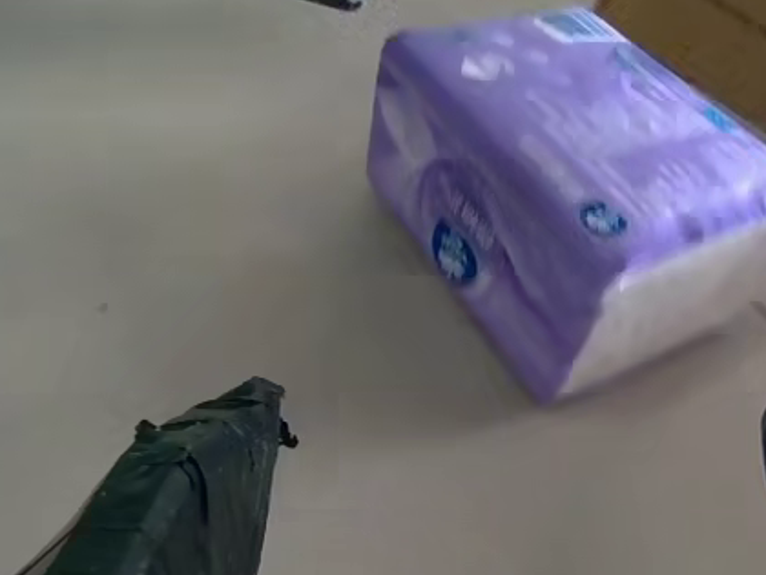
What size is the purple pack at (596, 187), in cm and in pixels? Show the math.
Real size ≈ 12.5 cm
Opposite edges: (470, 23), (706, 330)
Size in pixels = √((706 − 470)² + (330 − 23)²) = 387 px
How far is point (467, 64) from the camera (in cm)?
21.8
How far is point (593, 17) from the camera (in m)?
0.26
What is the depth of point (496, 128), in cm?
20.3
